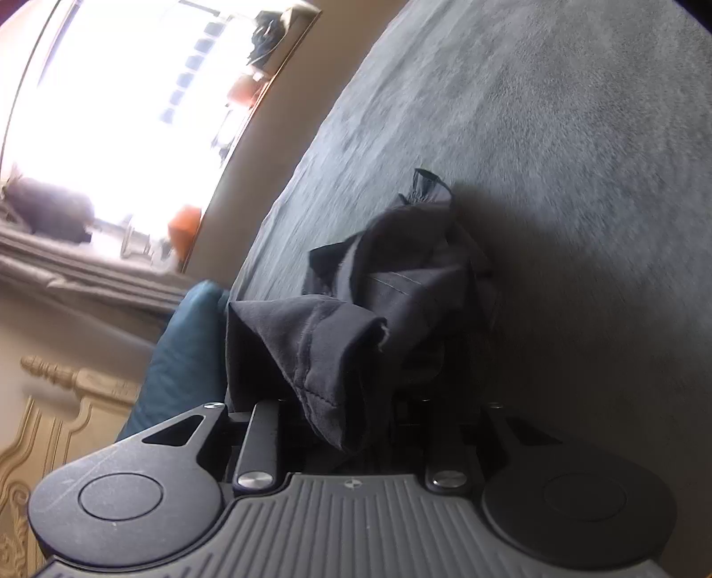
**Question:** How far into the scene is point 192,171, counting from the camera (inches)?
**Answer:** About 68.5 in

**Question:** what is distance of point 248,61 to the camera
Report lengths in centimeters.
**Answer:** About 109.3 cm

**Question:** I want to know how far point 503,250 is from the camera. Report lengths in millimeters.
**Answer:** About 189 mm

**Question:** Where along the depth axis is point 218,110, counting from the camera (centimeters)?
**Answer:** About 155.6 cm

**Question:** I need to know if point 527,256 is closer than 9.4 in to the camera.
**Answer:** Yes

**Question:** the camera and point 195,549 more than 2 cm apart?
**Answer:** Yes

